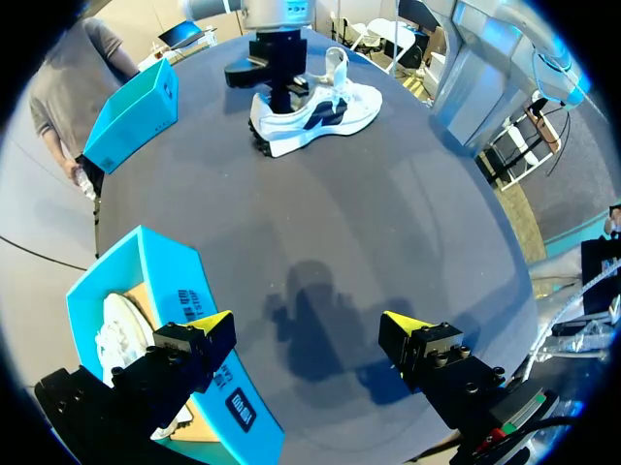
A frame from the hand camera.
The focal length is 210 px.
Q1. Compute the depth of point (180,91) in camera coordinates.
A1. Approx. 19.0 inches.

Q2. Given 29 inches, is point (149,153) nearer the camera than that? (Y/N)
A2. Y.

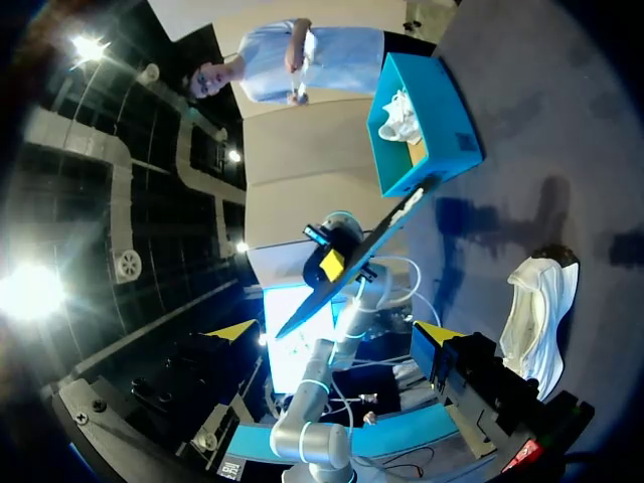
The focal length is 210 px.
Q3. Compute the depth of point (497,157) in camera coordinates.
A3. Approx. 11.4 inches.

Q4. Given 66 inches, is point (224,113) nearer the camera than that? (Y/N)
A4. N.

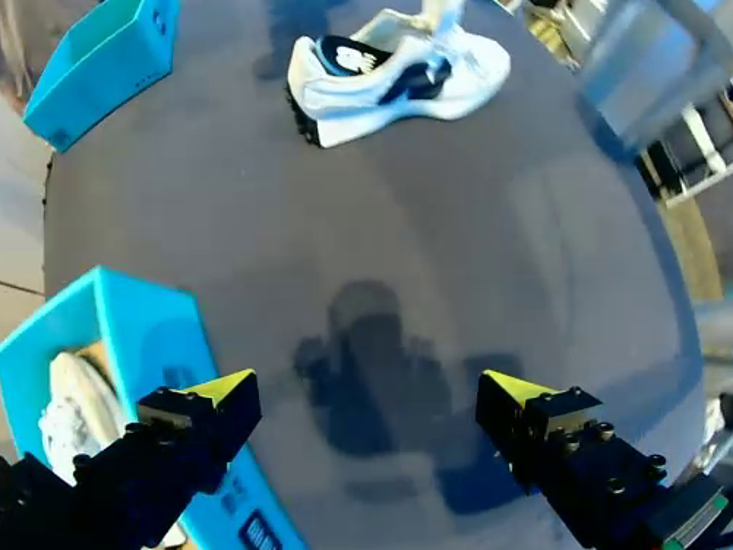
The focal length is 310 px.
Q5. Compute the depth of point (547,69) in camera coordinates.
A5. Approx. 14.1 inches.

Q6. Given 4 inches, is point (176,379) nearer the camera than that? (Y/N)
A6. N.

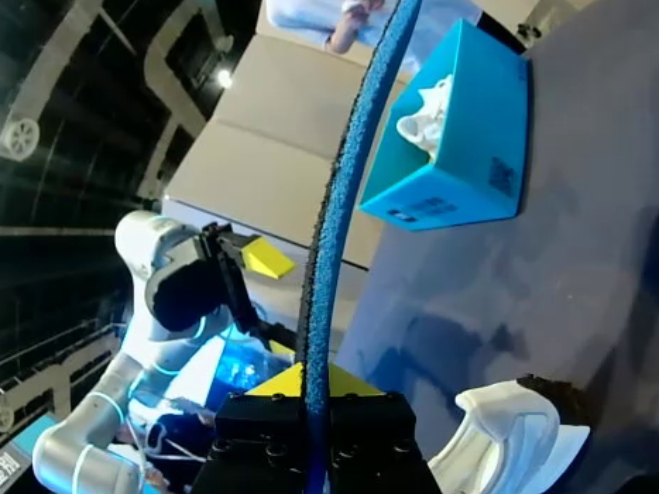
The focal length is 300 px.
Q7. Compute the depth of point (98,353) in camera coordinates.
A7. Approx. 149.1 inches.

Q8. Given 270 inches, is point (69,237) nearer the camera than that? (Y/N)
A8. Y.

